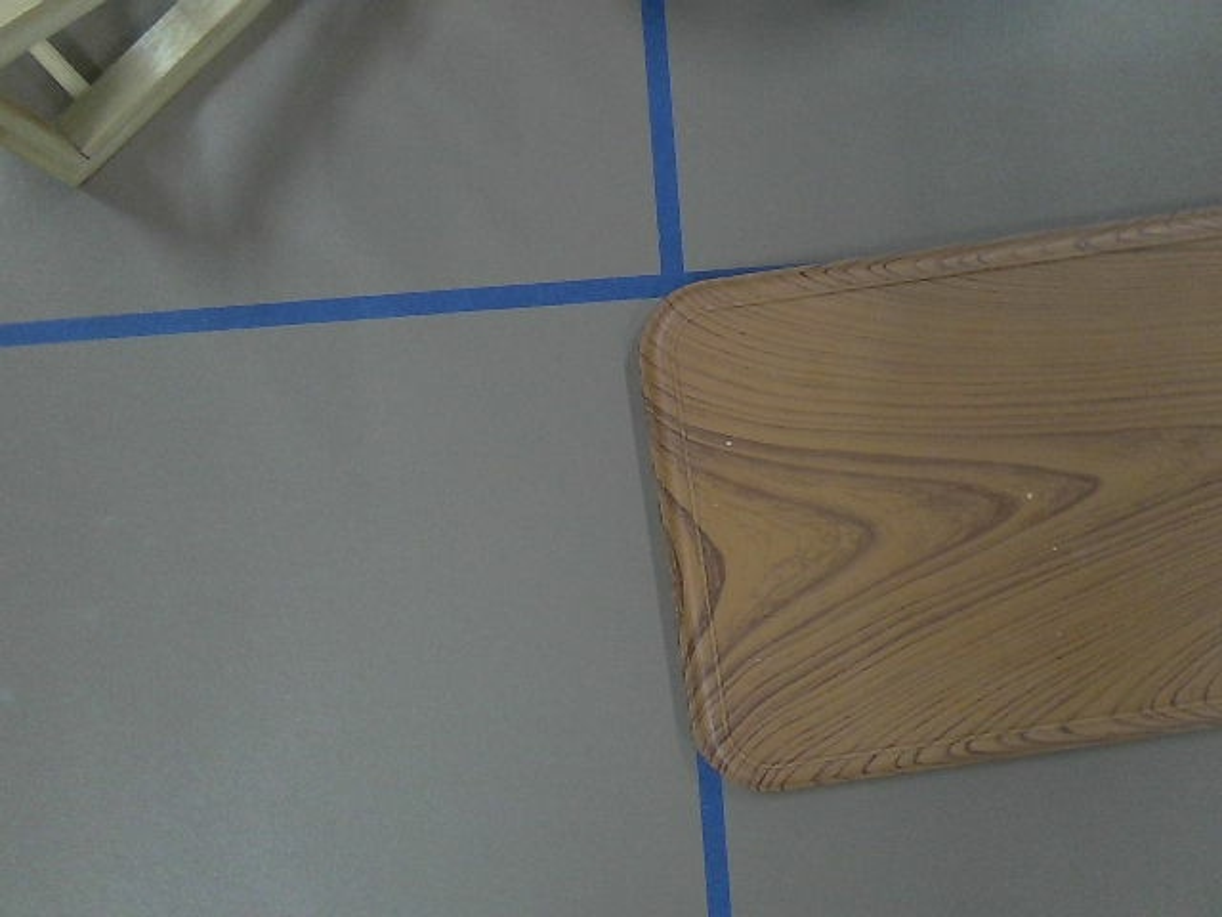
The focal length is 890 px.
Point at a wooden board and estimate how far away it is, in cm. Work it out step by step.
Location: (940, 463)
Endpoints: (925, 254), (997, 758)
Span in pixels = √((997 - 925)² + (758 - 254)²) = 509 px
Physical span ≈ 21.2 cm
Depth = focal length × physical span / span in pixels = 890 × 21.2 / 509 = 37.1 cm
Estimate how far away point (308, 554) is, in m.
0.384
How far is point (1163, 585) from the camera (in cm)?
37.1
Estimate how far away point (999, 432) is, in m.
0.371
